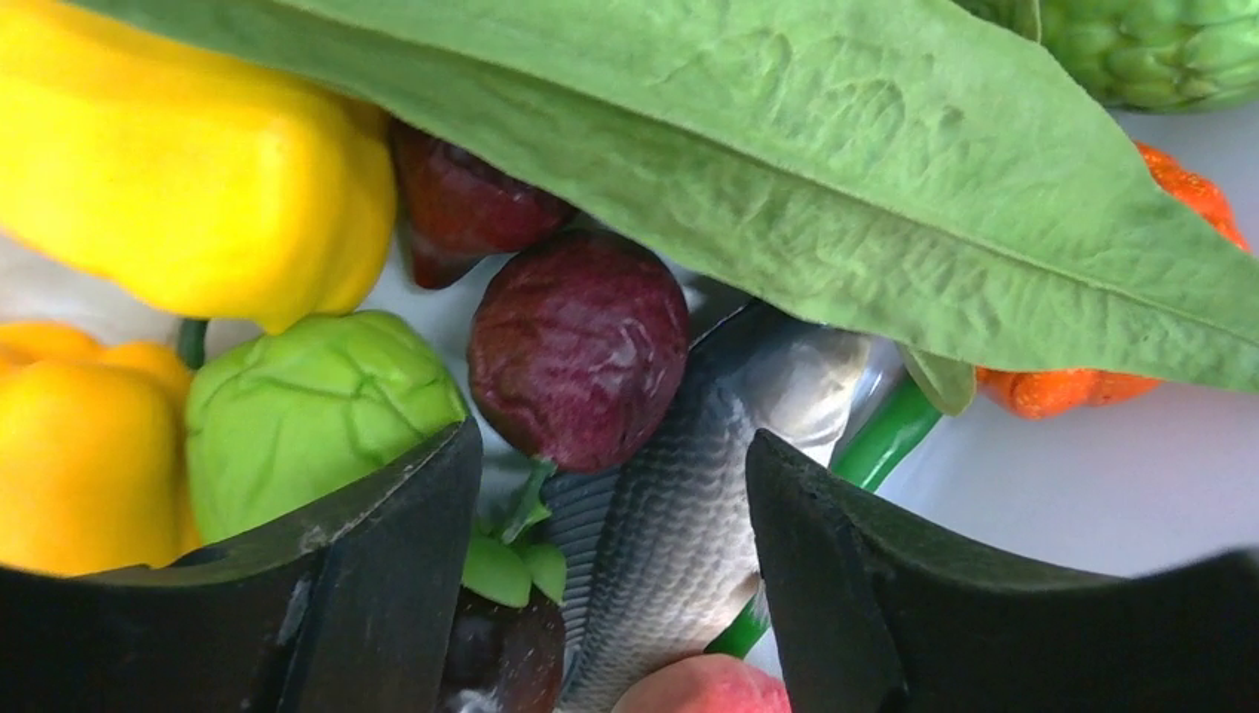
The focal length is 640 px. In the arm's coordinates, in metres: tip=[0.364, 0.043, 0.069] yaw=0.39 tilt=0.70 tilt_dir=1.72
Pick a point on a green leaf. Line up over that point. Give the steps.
Green leaf: pixel (942, 375)
Spot straight below the gripper: (609, 443)
Gap right in the image ≈ 0.086 m
Gap up in the image ≈ 0.012 m
Image right, in the arm's axes = (cos(yaw), sin(yaw)) = (cos(0.39), sin(0.39)) = (0.925, 0.380)
Image up, in the arm's axes = (-sin(yaw), cos(yaw)) = (-0.380, 0.925)
Move = gap right * image right + gap up * image up = 0.086 * (0.925, 0.380) + 0.012 * (-0.380, 0.925) = (0.075, 0.044) m
New position = tip + move = (0.364, 0.043) + (0.075, 0.044) = (0.439, 0.087) m
Length of the move = sqrt(0.075^2 + 0.044^2) = 0.087 m
Lined up already (within 0.02 m)? 0.087 >= 0.02, so no
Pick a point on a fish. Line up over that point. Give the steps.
Fish: pixel (649, 523)
Spot straight below the gripper: (609, 443)
Gap right in the image ≈ 0.015 m
Gap up in the image ≈ -0.031 m
Image right, in the arm's axes = (cos(yaw), sin(yaw)) = (cos(0.39), sin(0.39)) = (0.925, 0.380)
Image up, in the arm's axes = (-sin(yaw), cos(yaw)) = (-0.380, 0.925)
Move = gap right * image right + gap up * image up = 0.015 * (0.925, 0.380) + (-0.031) * (-0.380, 0.925) = (0.026, -0.023) m
New position = tip + move = (0.364, 0.043) + (0.026, -0.023) = (0.390, 0.020) m
Length of the move = sqrt(0.026^2 + (-0.023)^2) = 0.035 m
Lined up already (within 0.02 m)? 0.035 >= 0.02, so no
